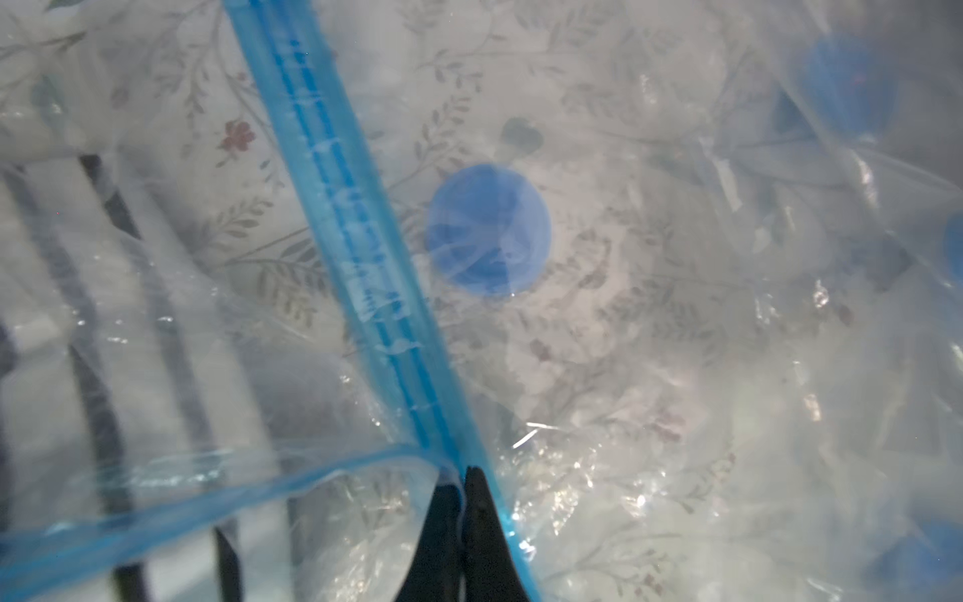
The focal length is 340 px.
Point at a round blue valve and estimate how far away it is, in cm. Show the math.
Pixel: (486, 230)
Edge pixels: (488, 163), (488, 295)
Span in the image = 295 - 163 = 132 px
True span ~ 5.7 cm
Distance from the camera = focal length * true span / span in the image = 340 * 5.7 / 132 = 14.7 cm
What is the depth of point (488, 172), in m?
0.155
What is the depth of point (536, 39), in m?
0.170
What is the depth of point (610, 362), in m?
0.148
